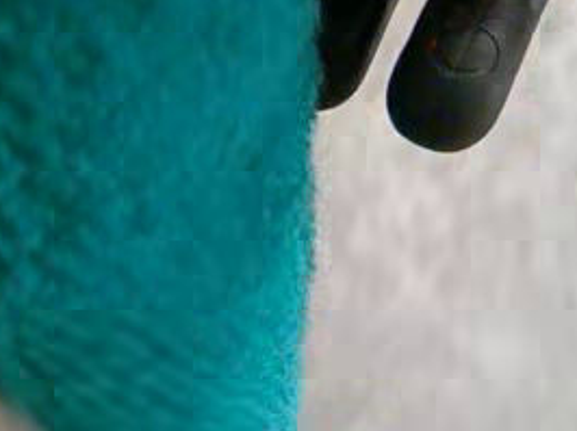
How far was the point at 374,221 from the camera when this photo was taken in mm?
554

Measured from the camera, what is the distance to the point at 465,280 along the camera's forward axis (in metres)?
0.571

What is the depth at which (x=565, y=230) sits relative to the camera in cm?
58.5

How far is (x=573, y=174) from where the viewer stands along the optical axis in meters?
0.585

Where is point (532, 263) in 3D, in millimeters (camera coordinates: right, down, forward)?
(156, 29, 581)

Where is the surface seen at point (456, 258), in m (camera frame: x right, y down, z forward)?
(0.106, 0.026, 0.569)

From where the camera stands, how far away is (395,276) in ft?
1.838

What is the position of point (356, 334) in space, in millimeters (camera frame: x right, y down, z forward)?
(41, 74, 557)

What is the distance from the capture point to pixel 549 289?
23.06 inches

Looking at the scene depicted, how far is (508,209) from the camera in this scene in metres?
0.575

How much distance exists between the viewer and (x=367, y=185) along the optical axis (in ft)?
1.810

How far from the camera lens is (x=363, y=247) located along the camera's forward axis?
55.4cm
